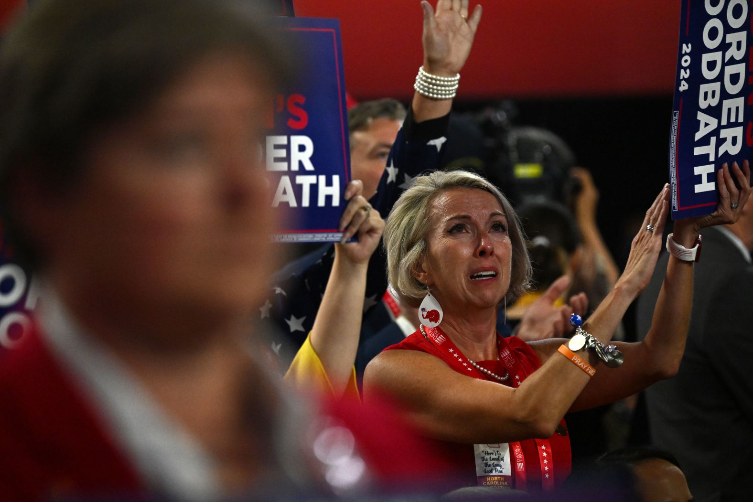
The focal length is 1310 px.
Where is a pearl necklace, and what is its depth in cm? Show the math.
Position in the image: (475, 364)
Edges: (419, 326), (506, 379)
Size in pixels = √((506 − 419)² + (379 − 326)²) = 102 px
Real size ≈ 17.5 cm
Depth = focal length × real size / size in pixels = 1310 × 17.5 / 102 = 224.8 cm
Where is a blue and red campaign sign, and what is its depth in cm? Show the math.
Position in the image: (310, 136)
Edges: (307, 241), (315, 19)
Size in pixels = √((315 − 307)² + (241 − 19)²) = 222 px
Real size ≈ 34.9 cm
Depth = focal length × real size / size in pixels = 1310 × 34.9 / 222 = 205.9 cm
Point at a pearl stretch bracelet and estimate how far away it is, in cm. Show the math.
Position in the image: (436, 85)
Edges: (415, 83), (457, 88)
Size in pixels = √((457 − 415)² + (88 − 83)²) = 42 px
Real size ≈ 7.3 cm
Depth = focal length × real size / size in pixels = 1310 × 7.3 / 42 = 227.7 cm
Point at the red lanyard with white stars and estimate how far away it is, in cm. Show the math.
Position in the image: (514, 381)
Edges: (437, 327), (553, 487)
Size in pixels = √((553 − 437)² + (487 − 327)²) = 198 px
Real size ≈ 33.3 cm
Depth = focal length × real size / size in pixels = 1310 × 33.3 / 198 = 220.3 cm
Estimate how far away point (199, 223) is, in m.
1.083
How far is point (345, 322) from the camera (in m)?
2.106
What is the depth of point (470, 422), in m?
2.083
